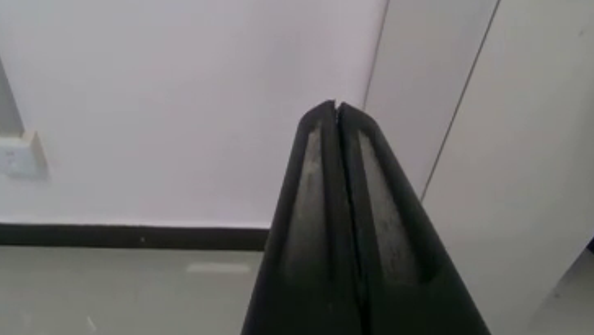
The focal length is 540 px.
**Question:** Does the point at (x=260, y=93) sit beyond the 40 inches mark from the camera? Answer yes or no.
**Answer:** no

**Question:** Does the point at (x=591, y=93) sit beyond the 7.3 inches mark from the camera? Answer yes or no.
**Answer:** yes

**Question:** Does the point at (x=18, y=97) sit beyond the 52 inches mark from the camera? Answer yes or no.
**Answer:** no

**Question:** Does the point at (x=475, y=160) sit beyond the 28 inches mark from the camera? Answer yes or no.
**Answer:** no

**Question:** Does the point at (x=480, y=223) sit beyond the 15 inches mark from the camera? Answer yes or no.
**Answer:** yes

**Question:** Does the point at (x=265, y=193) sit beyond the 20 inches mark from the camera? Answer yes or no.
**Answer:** yes

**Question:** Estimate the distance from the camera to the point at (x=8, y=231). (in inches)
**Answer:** around 33.7 inches

